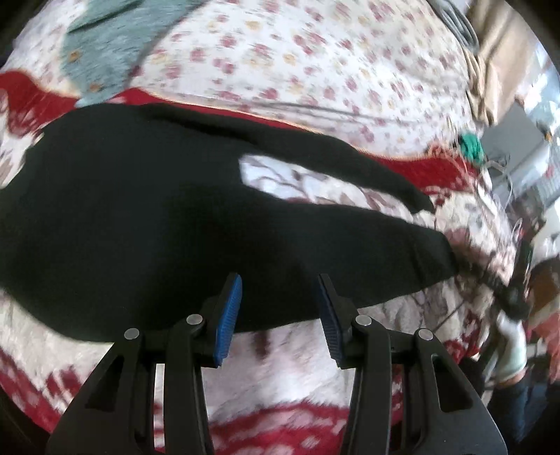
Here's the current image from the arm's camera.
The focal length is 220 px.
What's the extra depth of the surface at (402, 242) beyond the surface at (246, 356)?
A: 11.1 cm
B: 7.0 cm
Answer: A
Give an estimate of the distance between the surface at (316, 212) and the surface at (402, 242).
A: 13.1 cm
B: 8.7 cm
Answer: A
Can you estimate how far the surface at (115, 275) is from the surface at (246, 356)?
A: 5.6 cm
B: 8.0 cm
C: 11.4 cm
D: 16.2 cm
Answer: C
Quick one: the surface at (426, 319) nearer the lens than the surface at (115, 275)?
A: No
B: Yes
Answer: A
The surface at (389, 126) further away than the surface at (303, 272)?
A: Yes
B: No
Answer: A
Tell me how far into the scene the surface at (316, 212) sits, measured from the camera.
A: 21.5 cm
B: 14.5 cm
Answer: A
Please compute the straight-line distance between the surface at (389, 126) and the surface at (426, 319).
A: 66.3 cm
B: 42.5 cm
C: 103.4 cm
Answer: B
